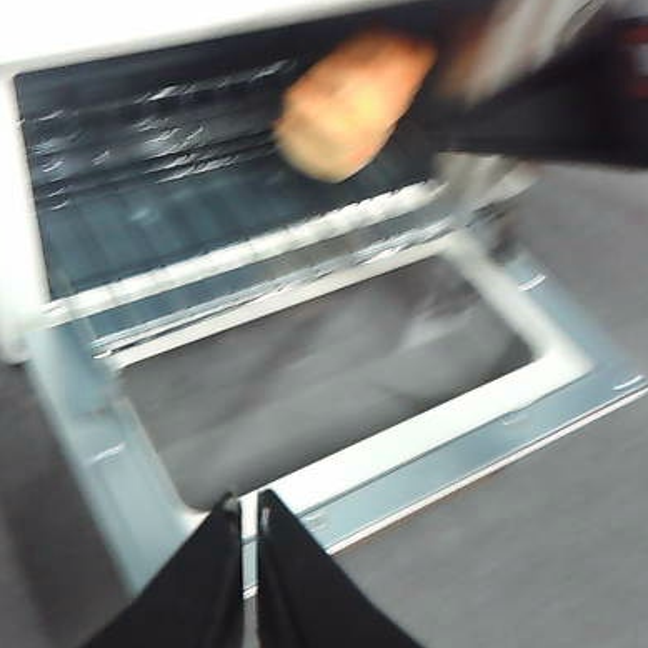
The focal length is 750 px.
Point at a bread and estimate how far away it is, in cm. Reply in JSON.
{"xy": [343, 107], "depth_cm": 40.2}
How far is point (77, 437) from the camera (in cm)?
34.4
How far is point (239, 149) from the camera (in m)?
0.459
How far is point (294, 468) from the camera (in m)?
0.395
